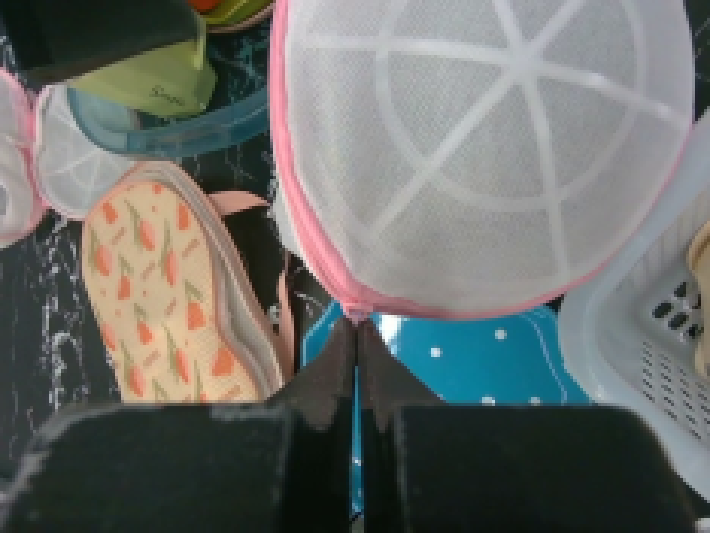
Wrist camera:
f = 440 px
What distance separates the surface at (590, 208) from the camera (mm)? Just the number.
141
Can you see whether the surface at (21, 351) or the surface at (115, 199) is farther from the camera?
surface at (21, 351)
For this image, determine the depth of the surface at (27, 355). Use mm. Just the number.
508
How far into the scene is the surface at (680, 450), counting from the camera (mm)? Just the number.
165
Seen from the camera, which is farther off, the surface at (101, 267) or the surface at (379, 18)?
surface at (101, 267)
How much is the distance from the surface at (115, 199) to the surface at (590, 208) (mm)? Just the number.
397
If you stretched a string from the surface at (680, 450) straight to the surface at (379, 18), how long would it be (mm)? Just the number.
190
